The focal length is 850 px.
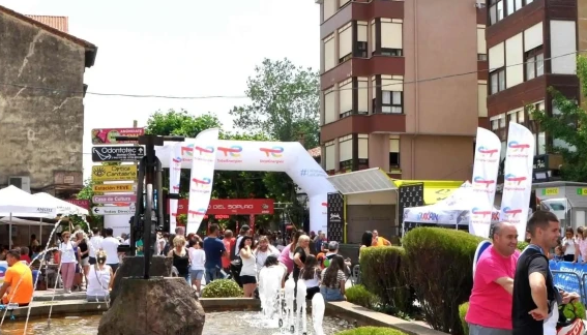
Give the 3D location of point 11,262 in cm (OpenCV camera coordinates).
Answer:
(-469, 158, 1407)

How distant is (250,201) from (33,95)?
12.6 meters

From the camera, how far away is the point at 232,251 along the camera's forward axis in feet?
77.8

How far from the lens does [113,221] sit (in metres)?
33.1

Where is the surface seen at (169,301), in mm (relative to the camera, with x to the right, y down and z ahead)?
(-1520, 1640, 10365)

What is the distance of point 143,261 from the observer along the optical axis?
1104 cm

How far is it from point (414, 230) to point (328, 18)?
37.5m

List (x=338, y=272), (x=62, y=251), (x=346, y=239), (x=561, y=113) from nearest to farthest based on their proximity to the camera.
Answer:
(x=338, y=272)
(x=62, y=251)
(x=561, y=113)
(x=346, y=239)

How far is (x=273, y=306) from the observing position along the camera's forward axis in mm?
14466

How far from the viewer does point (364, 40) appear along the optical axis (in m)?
44.2

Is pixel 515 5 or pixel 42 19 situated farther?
pixel 42 19

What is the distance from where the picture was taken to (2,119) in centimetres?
4257

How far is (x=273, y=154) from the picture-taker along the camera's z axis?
105 feet

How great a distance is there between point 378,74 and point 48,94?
16.8m

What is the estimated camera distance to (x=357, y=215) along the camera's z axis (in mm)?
40002

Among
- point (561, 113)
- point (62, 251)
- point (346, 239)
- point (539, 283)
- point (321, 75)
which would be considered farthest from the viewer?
point (321, 75)

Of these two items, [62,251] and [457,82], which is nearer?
[62,251]

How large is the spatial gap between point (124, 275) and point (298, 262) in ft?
17.1

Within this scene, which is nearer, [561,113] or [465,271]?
[465,271]

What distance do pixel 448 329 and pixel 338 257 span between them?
3632mm

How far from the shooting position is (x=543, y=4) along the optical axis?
1287 inches

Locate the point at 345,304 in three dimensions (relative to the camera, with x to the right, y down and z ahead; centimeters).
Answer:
(83, 221, 1372)

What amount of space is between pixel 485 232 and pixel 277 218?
40.3 m
